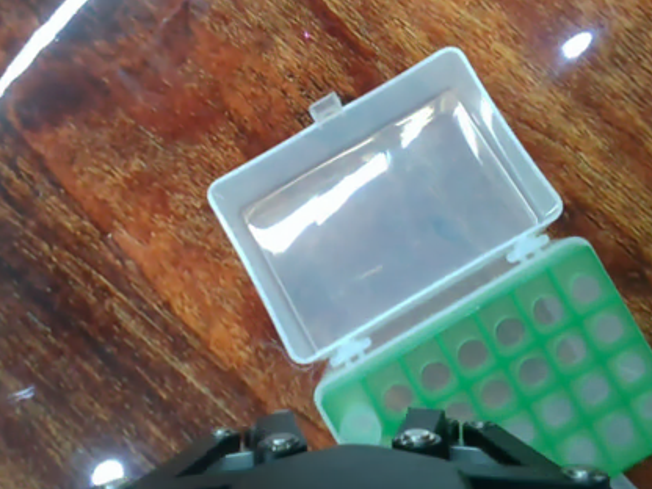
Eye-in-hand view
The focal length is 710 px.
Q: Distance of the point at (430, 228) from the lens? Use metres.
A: approx. 0.397 metres
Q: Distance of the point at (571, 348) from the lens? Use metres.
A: approx. 0.272 metres
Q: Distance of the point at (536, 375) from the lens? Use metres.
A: approx. 0.272 metres
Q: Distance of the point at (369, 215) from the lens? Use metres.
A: approx. 0.399 metres
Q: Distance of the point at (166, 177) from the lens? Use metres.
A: approx. 0.411 metres
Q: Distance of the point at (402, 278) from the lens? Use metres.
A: approx. 0.399 metres
